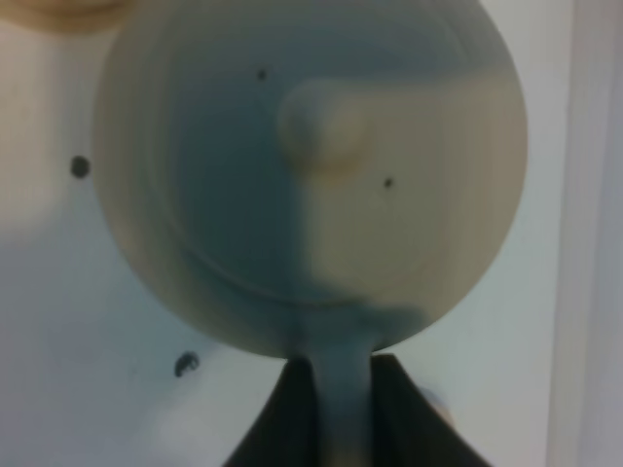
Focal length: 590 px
depth order the point at (368, 445) vs the point at (529, 215) - farther: the point at (529, 215)
the point at (607, 335) z-depth: 42.3 centimeters
direct distance the point at (596, 177)–the point at (5, 110): 34.6 centimeters
more remote of the point at (122, 346) and the point at (596, 177): the point at (596, 177)
the point at (5, 110) distance to camera: 16.3 centimeters
